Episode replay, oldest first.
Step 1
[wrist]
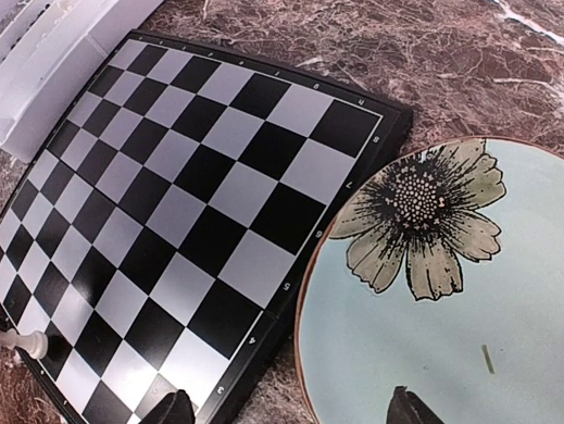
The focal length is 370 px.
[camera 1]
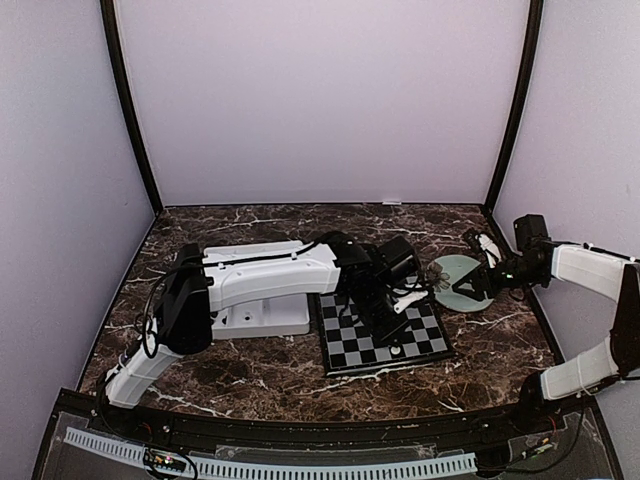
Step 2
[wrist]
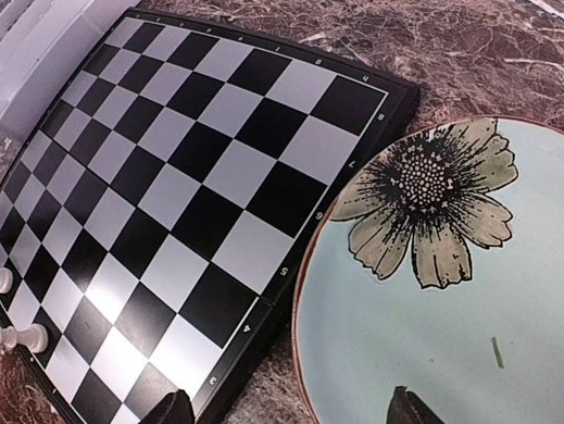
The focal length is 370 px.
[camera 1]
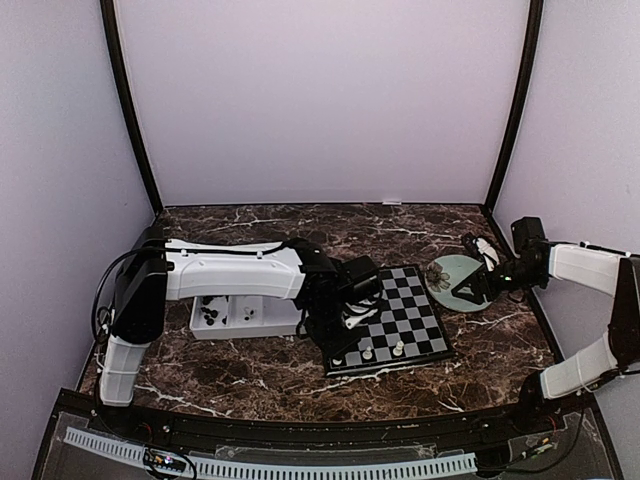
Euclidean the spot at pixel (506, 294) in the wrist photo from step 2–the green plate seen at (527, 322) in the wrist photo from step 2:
2 cm.
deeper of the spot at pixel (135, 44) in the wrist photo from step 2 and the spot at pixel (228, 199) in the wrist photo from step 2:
The spot at pixel (135, 44) in the wrist photo from step 2.
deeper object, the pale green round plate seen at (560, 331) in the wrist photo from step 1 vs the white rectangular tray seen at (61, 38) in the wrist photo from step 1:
The white rectangular tray.
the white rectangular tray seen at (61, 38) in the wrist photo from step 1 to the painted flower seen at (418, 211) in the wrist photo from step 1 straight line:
43 cm.
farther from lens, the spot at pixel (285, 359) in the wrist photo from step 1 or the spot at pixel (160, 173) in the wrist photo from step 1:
The spot at pixel (160, 173) in the wrist photo from step 1.
